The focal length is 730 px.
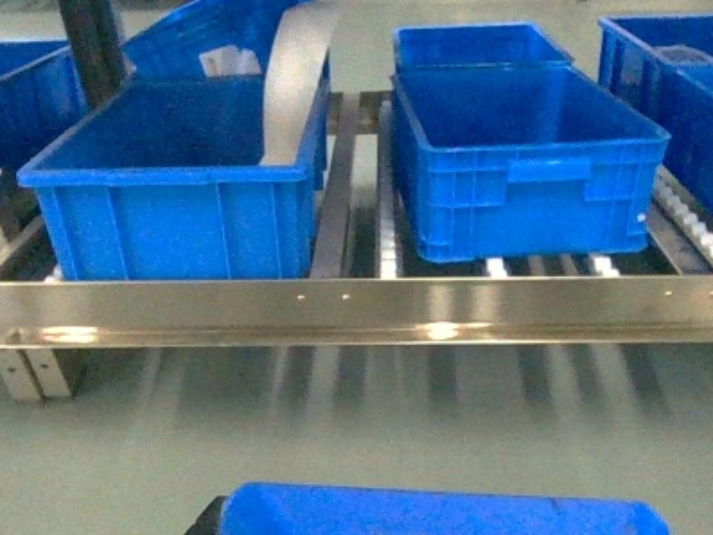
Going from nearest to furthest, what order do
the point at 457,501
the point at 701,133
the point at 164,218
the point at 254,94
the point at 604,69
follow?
the point at 457,501
the point at 164,218
the point at 701,133
the point at 254,94
the point at 604,69

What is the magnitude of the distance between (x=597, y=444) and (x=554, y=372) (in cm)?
17.7

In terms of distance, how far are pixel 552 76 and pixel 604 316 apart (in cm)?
54.2

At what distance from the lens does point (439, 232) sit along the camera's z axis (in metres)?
0.994

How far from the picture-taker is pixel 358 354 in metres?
1.374

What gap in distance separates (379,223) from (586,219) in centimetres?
31.8

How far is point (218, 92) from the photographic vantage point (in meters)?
1.325

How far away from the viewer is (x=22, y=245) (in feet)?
3.512

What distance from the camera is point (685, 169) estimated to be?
1.239 metres

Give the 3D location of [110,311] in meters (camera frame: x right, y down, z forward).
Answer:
(-0.331, 0.060, 0.971)

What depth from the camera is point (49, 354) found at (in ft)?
3.987

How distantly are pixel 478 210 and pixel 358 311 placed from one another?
209 mm

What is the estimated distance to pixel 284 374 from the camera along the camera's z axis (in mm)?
1337

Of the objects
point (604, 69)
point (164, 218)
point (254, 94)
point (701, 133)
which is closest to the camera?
point (164, 218)

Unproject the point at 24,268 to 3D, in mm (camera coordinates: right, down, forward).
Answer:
(-481, 3, 1050)

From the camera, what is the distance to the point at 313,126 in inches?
40.80

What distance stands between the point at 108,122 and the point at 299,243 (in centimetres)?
42.8

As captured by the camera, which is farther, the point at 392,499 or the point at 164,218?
the point at 164,218

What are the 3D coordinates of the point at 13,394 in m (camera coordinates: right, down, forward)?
(-0.610, 0.226, 1.266)

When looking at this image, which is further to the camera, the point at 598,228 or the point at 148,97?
the point at 148,97

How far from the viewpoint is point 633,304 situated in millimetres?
941

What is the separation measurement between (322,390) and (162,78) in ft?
2.105

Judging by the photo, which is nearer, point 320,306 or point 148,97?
point 320,306
